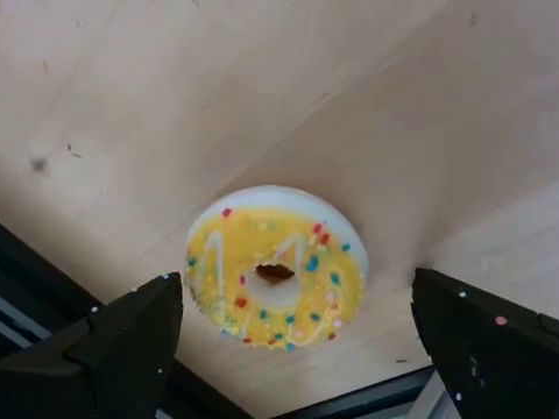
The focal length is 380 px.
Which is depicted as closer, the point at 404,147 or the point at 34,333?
the point at 404,147

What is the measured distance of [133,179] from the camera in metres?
0.109

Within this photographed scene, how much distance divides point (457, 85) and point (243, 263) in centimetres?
6.4

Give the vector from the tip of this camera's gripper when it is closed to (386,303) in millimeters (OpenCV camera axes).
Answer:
(29, 9, 10)

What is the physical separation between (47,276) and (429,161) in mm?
131

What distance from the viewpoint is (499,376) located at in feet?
0.243

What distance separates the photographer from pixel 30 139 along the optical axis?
107 mm

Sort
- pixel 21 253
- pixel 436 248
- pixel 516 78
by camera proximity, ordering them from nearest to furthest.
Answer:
pixel 516 78
pixel 436 248
pixel 21 253

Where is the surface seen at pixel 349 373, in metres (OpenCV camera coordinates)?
(0.026, 0.061, 0.142)

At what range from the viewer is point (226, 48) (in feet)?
0.279

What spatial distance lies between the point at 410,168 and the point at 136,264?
93 millimetres

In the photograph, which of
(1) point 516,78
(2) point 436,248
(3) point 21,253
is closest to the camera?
(1) point 516,78

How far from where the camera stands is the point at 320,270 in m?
0.096

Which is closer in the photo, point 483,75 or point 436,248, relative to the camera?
point 483,75

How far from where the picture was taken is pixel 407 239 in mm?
106

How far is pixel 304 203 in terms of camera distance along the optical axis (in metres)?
0.093

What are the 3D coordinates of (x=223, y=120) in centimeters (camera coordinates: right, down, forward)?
(-1.4, -2.2, 9.5)

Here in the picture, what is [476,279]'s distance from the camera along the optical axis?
0.109m

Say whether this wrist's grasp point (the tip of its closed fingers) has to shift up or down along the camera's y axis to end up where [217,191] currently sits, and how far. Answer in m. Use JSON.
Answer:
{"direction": "up", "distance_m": 0.025}

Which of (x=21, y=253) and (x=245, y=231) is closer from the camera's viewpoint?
(x=245, y=231)

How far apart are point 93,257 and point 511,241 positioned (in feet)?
0.428

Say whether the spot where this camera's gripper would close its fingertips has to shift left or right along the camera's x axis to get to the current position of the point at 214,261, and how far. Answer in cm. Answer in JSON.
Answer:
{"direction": "left", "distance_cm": 2.2}

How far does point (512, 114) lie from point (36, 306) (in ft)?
0.506

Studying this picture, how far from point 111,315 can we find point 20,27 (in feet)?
0.244

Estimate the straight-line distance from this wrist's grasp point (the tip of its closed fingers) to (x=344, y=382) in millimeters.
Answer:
62

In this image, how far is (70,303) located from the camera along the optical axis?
5.24 inches

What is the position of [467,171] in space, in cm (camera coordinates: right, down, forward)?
(4.5, -0.9, 9.3)
